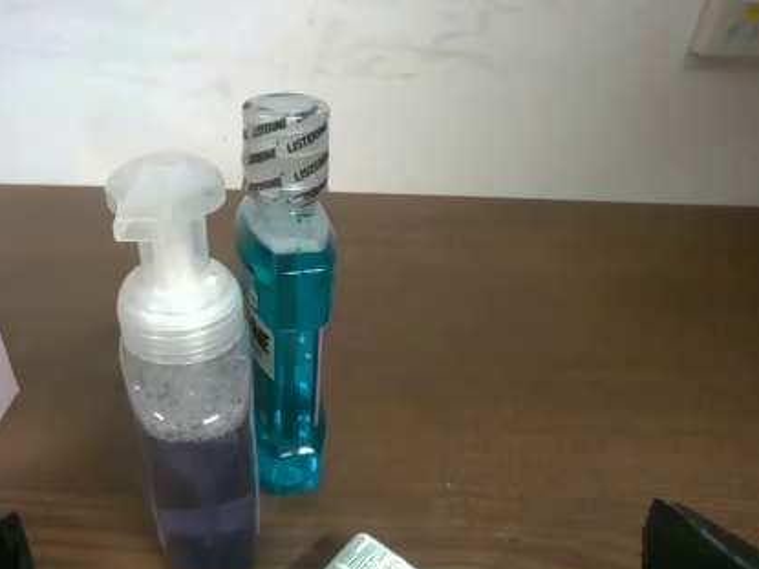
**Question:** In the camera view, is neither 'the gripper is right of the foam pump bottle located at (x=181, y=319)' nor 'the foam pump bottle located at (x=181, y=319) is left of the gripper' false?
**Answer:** Yes.

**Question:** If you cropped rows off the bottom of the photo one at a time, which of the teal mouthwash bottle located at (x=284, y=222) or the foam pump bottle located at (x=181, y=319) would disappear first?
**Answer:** The foam pump bottle.

